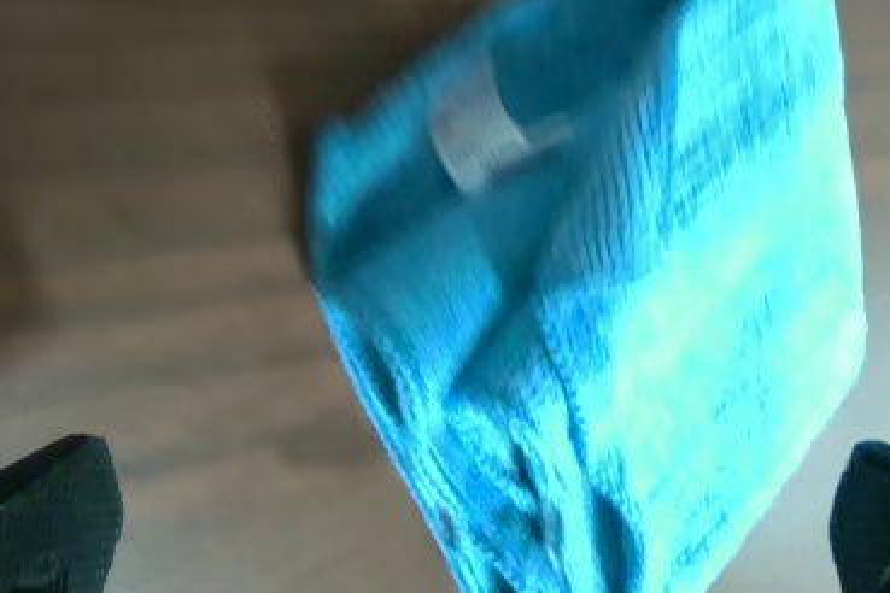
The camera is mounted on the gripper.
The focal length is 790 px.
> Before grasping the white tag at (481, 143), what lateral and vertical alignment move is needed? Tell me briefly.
Needs 0.1 inches right and 0.6 inches up to point at the white tag at (481, 143).
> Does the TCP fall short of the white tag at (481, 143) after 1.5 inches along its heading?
Yes
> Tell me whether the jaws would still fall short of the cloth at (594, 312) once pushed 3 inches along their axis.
No
